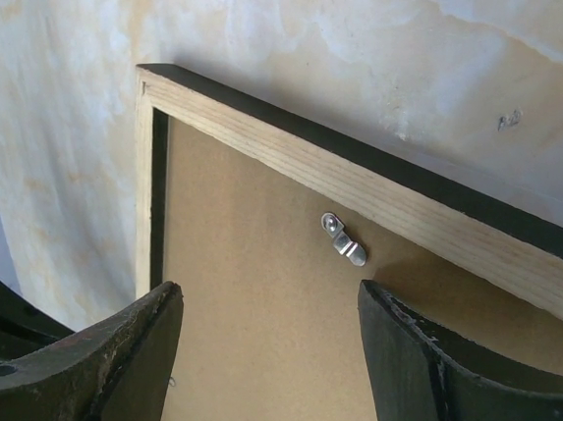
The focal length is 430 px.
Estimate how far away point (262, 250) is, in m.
0.184
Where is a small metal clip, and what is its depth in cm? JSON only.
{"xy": [349, 247], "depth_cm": 15.1}
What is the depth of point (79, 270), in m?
0.377
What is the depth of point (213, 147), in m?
0.187
